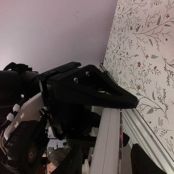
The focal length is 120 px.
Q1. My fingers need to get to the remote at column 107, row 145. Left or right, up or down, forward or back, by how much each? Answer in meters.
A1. 0.001 m right; 0.015 m up; 0.006 m back.

